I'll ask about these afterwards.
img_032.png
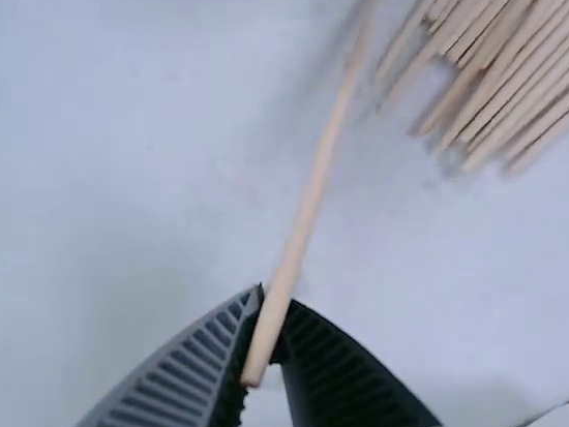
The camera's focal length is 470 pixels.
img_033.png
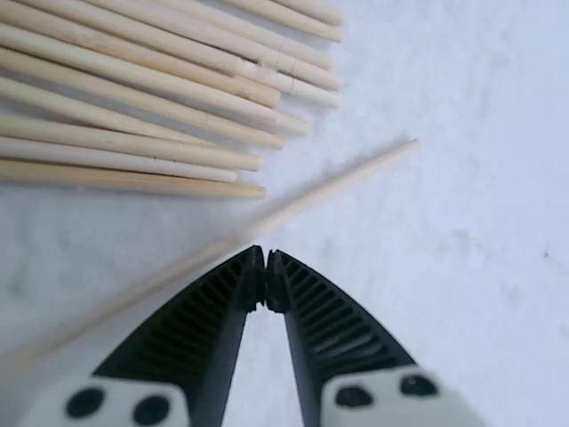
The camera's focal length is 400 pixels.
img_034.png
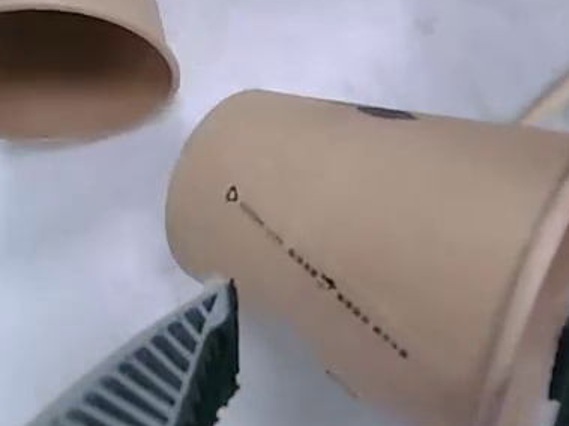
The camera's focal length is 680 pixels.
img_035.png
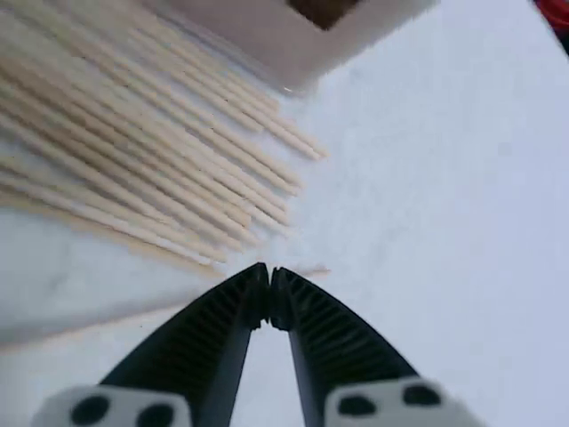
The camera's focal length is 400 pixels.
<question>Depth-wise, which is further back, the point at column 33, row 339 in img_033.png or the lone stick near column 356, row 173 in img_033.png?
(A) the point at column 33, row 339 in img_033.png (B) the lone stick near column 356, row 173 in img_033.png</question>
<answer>B</answer>
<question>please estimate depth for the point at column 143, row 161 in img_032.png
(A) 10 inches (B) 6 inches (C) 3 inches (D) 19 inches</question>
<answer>A</answer>
